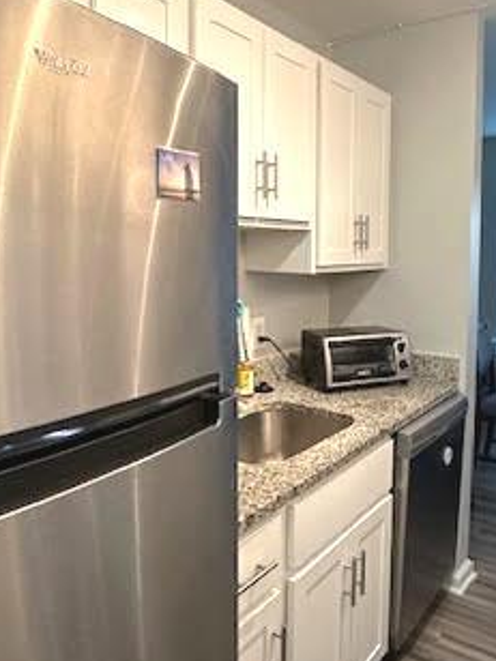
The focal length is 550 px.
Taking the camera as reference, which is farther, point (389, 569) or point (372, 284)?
point (372, 284)

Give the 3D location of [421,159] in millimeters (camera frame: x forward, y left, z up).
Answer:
(2376, -791, 779)

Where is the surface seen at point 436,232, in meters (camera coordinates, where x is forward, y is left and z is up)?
(2.37, -0.85, 0.45)

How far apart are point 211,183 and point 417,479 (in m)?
1.49

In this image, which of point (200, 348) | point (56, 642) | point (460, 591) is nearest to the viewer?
point (56, 642)

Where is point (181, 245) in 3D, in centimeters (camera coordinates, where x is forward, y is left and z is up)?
(85, 10, 13)

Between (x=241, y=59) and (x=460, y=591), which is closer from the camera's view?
(x=241, y=59)

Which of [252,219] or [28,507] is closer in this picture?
[28,507]

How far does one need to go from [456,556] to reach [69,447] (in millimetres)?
2222

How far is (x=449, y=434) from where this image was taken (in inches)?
86.6

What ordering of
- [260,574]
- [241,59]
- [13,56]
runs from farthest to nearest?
1. [241,59]
2. [260,574]
3. [13,56]

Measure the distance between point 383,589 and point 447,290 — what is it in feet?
3.98

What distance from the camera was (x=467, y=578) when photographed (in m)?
2.55

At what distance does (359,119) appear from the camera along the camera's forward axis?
2.24 metres

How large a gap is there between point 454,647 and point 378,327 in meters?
1.28

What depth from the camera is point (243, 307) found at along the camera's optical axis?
2218mm

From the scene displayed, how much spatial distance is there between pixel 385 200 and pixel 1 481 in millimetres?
2136

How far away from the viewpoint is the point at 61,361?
2.29 ft

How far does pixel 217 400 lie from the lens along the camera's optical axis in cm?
99

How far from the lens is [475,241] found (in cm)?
234

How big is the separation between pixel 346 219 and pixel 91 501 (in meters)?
1.75

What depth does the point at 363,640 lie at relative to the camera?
6.04 ft

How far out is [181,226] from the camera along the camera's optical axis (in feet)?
2.78
